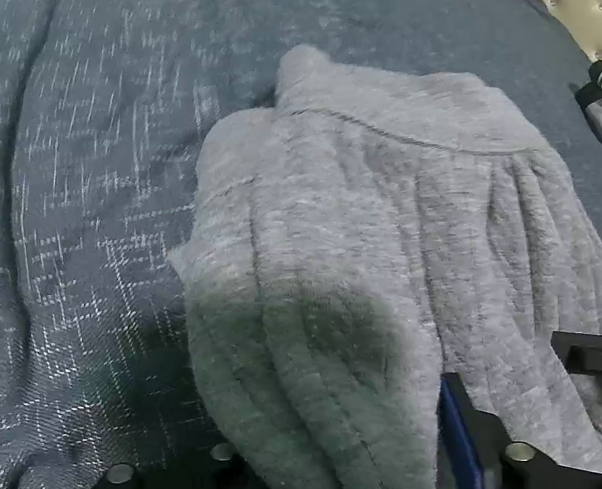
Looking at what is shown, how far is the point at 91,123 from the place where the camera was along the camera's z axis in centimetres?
14.2

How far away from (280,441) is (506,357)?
0.082 m

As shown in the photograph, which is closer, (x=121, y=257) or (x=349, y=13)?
(x=121, y=257)

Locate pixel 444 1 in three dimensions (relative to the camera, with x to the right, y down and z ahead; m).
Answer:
(0.163, -0.320, 0.379)

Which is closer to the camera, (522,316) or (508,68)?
(522,316)

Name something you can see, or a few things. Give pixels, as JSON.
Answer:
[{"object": "grey fleece garment", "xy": [370, 232]}]

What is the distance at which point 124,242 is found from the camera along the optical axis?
132mm

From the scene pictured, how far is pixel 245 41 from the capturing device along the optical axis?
194mm

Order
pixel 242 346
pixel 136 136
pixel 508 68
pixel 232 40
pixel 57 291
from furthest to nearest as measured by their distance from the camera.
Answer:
pixel 508 68 → pixel 232 40 → pixel 136 136 → pixel 57 291 → pixel 242 346

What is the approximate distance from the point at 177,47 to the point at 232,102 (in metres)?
0.052

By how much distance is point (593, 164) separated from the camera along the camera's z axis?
0.353 m

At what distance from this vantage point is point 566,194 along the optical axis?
0.140m

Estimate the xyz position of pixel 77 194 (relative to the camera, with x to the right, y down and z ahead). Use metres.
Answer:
(-0.091, -0.022, 0.130)

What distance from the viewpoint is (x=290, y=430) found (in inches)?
3.02

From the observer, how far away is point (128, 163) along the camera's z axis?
14.2cm

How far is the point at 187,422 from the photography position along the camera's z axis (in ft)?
0.380

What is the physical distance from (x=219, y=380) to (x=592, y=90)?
0.638m

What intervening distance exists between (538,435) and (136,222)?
0.169 metres
